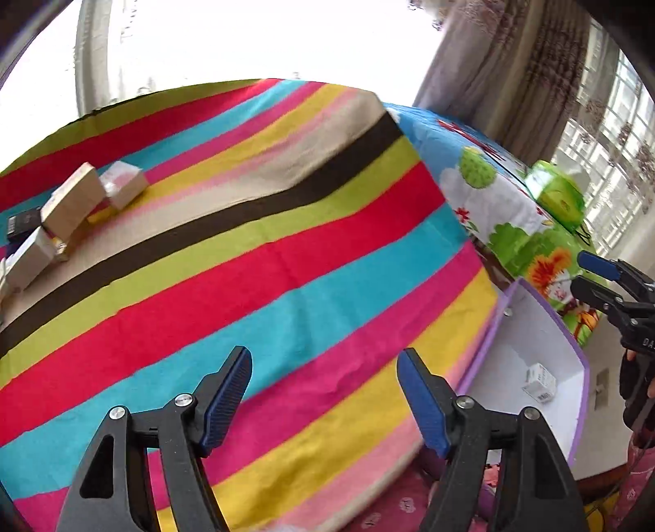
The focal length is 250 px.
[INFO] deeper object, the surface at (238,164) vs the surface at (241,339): surface at (238,164)
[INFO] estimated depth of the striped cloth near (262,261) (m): 0.252
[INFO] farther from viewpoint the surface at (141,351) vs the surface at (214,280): surface at (214,280)
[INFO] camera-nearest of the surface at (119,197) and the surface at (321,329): surface at (321,329)
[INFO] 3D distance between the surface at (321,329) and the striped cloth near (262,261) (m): 0.094
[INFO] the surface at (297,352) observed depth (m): 0.200
